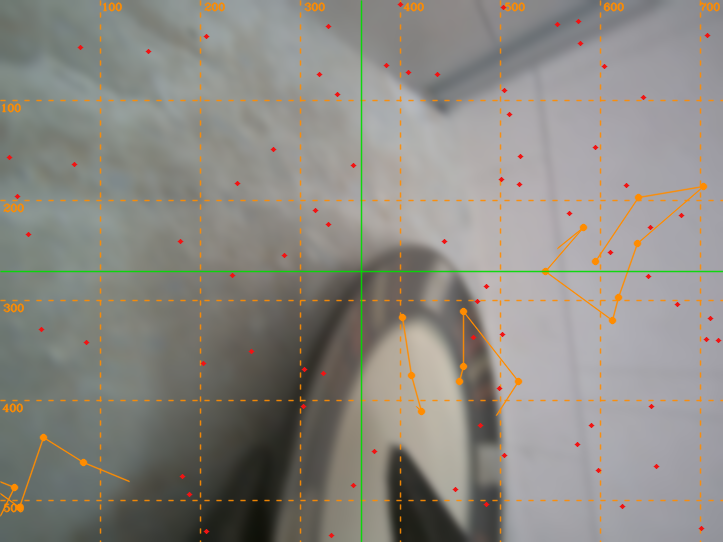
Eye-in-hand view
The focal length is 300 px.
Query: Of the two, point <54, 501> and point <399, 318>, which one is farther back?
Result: Point <399, 318>
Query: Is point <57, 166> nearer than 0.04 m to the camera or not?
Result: No
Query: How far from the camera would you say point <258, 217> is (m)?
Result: 0.105 m
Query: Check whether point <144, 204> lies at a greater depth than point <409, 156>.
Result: No
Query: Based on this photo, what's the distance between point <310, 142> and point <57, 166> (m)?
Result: 0.091 m
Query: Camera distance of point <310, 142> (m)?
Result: 0.134 m
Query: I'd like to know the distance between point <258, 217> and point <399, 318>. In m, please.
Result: 0.080 m
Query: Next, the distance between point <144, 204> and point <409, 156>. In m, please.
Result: 0.183 m
